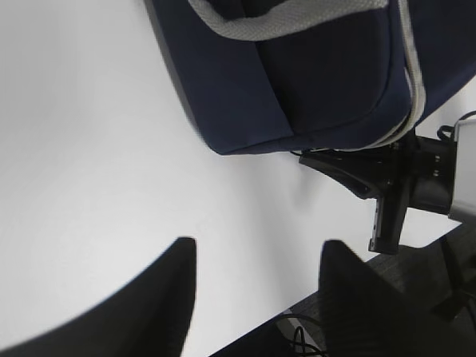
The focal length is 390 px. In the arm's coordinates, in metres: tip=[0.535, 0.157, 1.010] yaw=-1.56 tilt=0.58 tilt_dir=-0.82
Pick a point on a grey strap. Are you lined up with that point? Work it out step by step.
Grey strap: pixel (293, 16)
Where the gripper would land: (135, 217)
Error right in the picture ≈ 0.045 m
Error up in the picture ≈ 0.113 m
Picture right, in the arm's axes = (cos(yaw), sin(yaw)) = (cos(-1.56), sin(-1.56)) = (0.011, -1.000)
Picture up, in the arm's axes = (-sin(yaw), cos(yaw)) = (1.000, 0.011)
Move = error right * picture right + error up * picture up = 0.045 * (0.011, -1.000) + 0.113 * (1.000, 0.011) = (0.113, -0.044) m
Target = tip + move = (0.535, 0.157) + (0.113, -0.044) = (0.648, 0.113) m
Distance to move = sqrt(0.113^2 + (-0.044)^2) = 0.121 m
Lined up (within 0.02 m)? 0.121 >= 0.02, so no
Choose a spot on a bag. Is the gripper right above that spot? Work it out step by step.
Bag: pixel (279, 75)
Where the gripper would land: (135, 217)
Error right in the picture ≈ 0.057 m
Error up in the picture ≈ 0.093 m
Picture right, in the arm's axes = (cos(yaw), sin(yaw)) = (cos(-1.56), sin(-1.56)) = (0.011, -1.000)
Picture up, in the arm's axes = (-sin(yaw), cos(yaw)) = (1.000, 0.011)
Move = error right * picture right + error up * picture up = 0.057 * (0.011, -1.000) + 0.093 * (1.000, 0.011) = (0.094, -0.056) m
Target = tip + move = (0.535, 0.157) + (0.094, -0.056) = (0.629, 0.101) m
Distance to move = sqrt(0.094^2 + (-0.056)^2) = 0.109 m
Lined up (within 0.02 m)? 0.109 >= 0.02, so no
